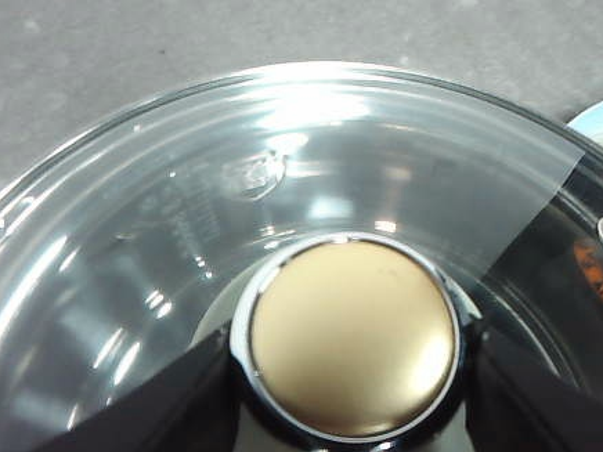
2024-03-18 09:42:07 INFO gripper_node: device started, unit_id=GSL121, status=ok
Which has the larger depth value, the spot at (x=497, y=65) or the spot at (x=83, y=372)? spot at (x=497, y=65)
How much depth separates the spot at (x=381, y=397) from the spot at (x=181, y=125), in mm? 112
Can you see whether the pale round knob located at (x=353, y=337) or the spot at (x=291, y=177) is farther from the camera? spot at (x=291, y=177)
Can you tell if the spot at (x=560, y=35) is more than 200 millimetres away from the camera? Yes.
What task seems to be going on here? Gripping a lid by its knob
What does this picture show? A close-up from above of a clear glass lid with a shiny, pale gold round knob, in front of a grey speckled surface.
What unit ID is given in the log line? The unit ID in the log line is GSL121.
